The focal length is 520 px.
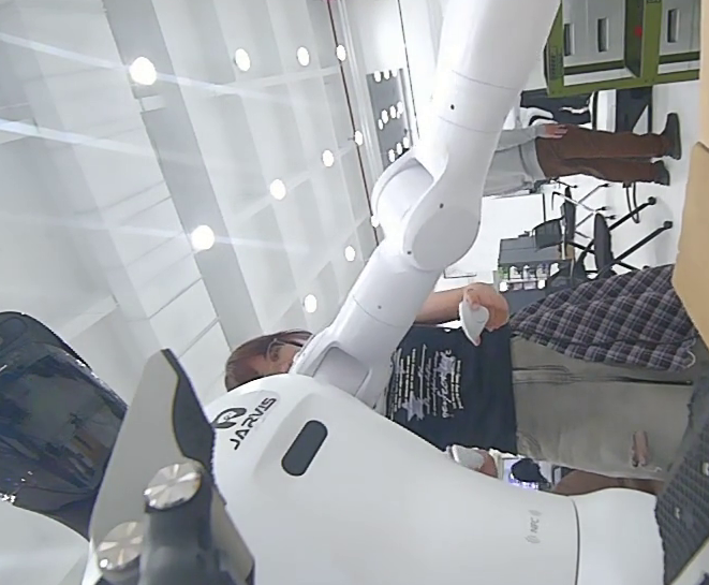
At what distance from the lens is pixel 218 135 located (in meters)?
5.70

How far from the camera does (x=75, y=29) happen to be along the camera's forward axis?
476.8 centimetres

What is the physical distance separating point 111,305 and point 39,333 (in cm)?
460.7

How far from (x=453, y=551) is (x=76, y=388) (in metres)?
0.43

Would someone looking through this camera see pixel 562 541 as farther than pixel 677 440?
No

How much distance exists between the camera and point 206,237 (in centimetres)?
555.8

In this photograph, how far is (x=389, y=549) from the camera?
420 mm

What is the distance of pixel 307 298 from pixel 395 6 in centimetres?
391.4

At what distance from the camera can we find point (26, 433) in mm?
553

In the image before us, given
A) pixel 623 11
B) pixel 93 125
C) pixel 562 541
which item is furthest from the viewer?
pixel 93 125

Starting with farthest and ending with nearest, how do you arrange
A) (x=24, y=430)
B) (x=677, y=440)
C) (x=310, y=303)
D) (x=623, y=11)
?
(x=310, y=303) → (x=623, y=11) → (x=677, y=440) → (x=24, y=430)

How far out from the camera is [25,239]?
4317mm

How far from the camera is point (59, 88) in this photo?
4.63 meters

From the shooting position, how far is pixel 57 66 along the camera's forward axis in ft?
15.18

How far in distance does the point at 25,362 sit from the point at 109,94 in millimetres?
5086

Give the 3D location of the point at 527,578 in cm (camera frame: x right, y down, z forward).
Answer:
(14.1, 24.3, 39.9)

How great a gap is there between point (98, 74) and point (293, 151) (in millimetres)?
2222

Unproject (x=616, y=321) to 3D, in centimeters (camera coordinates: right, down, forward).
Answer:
(51.2, 5.7, 95.1)

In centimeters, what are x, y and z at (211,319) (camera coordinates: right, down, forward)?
(-147.9, 29.4, 561.5)

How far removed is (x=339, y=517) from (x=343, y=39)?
7626 mm

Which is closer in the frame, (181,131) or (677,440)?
(677,440)

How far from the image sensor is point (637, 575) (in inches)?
14.66

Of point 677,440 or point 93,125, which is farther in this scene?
point 93,125
